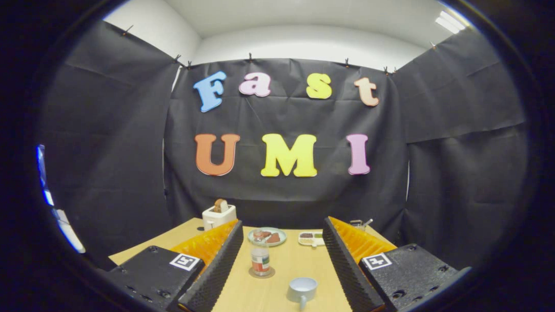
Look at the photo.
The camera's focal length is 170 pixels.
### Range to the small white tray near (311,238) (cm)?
75.2 cm

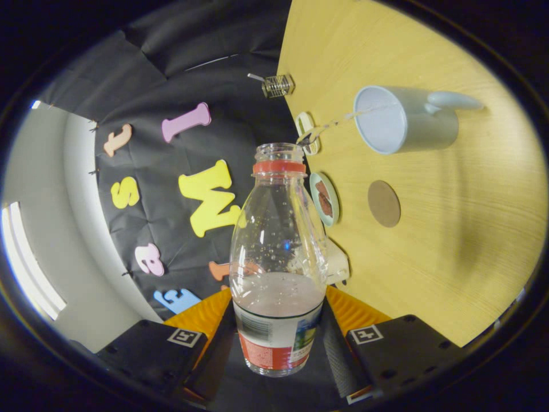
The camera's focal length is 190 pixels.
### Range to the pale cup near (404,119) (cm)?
10.5 cm

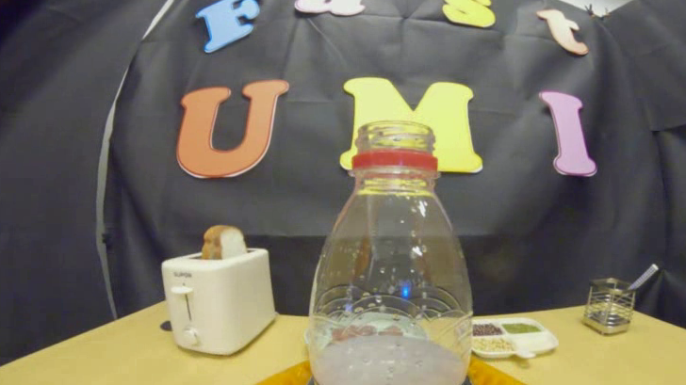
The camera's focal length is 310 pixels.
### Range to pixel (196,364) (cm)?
35.5 cm

